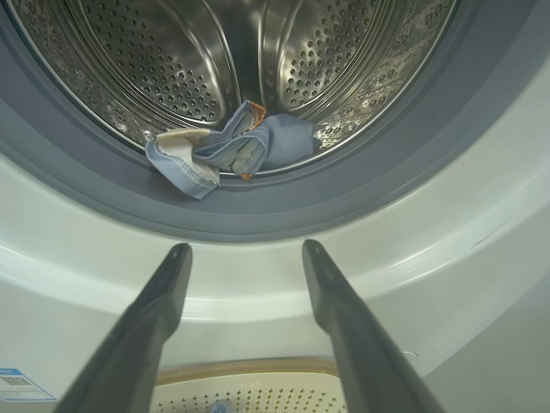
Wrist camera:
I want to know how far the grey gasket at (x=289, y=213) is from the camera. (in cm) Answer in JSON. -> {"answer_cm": 19}
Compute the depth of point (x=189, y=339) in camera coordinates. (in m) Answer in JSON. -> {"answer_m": 0.25}
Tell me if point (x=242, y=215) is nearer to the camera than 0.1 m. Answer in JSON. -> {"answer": false}
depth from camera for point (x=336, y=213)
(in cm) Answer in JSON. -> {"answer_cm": 20}
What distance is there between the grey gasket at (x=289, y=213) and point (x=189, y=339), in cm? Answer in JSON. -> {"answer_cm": 15}
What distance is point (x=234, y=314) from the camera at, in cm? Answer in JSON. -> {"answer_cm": 24}
